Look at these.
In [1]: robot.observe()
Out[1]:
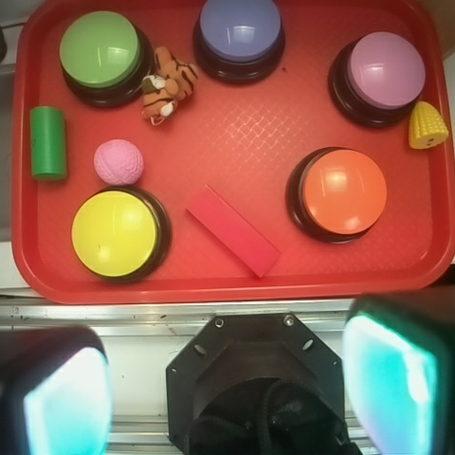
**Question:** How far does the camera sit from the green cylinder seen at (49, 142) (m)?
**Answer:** 0.271 m

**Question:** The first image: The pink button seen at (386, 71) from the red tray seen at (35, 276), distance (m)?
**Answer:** 0.373 m

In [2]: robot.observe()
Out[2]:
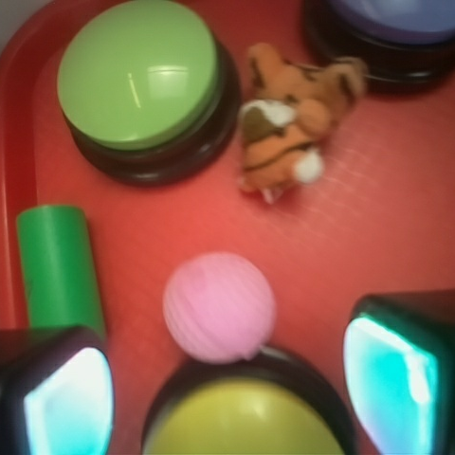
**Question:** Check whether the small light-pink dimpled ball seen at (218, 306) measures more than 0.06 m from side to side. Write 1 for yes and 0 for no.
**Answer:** 0

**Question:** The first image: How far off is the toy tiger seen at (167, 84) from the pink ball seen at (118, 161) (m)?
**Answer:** 0.078 m

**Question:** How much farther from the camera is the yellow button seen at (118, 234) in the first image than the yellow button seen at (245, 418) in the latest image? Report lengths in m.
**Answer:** 0.155 m

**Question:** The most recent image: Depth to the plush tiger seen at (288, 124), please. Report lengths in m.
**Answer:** 0.119 m

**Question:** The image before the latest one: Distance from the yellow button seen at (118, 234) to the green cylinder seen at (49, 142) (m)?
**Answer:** 0.108 m

